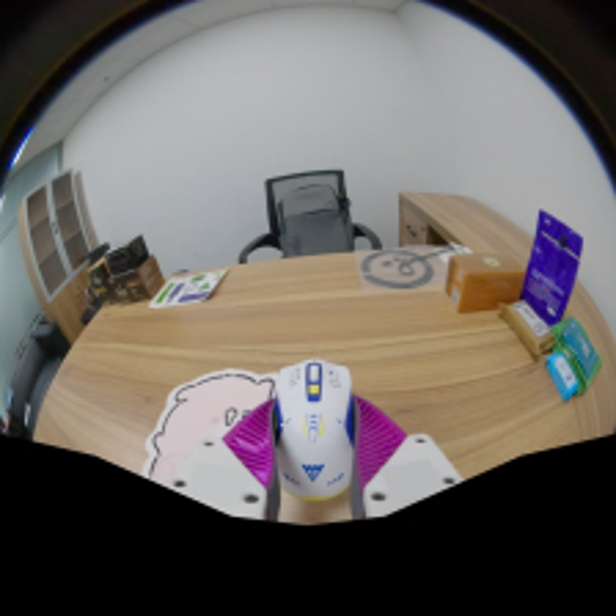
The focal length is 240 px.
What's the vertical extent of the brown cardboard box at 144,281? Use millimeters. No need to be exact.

90

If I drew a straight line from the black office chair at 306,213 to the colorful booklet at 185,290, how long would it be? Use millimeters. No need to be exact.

714

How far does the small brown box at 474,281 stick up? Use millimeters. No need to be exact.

77

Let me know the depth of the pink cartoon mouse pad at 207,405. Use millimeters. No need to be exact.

276

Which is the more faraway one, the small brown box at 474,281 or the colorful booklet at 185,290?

colorful booklet

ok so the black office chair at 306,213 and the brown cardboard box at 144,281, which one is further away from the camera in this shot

black office chair

